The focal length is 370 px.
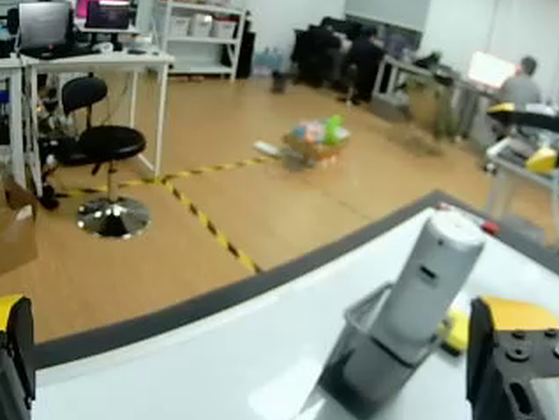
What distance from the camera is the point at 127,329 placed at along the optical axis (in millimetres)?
345

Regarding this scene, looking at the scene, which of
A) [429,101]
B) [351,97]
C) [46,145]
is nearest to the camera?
[46,145]

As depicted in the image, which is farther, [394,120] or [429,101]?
[394,120]

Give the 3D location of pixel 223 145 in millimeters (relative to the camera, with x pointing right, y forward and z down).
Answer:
(-435, 2830, -493)

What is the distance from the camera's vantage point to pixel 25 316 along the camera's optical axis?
0.282 ft

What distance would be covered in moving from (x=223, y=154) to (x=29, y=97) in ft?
4.89

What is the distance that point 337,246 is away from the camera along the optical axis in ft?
1.84

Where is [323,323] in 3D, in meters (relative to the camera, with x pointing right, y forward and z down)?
(0.051, 0.414, 0.131)

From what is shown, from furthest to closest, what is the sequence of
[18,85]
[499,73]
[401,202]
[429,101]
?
1. [499,73]
2. [429,101]
3. [401,202]
4. [18,85]

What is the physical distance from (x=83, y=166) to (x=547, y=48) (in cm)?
505.3

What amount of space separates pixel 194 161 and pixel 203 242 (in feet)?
2.96

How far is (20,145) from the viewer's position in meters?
1.47

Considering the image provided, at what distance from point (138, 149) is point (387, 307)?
4.858 ft

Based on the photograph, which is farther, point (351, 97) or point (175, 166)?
point (351, 97)

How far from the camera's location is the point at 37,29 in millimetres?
1411

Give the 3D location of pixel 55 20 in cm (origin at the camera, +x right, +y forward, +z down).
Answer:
(-117.1, 150.1, -94.3)

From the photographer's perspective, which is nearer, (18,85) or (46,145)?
(18,85)

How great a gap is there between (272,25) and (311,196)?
3726 millimetres

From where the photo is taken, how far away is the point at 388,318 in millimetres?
276

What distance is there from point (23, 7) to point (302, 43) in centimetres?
459.0

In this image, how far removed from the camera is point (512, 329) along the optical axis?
0.253 feet

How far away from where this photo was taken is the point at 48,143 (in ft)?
6.87

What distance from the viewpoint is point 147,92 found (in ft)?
12.16
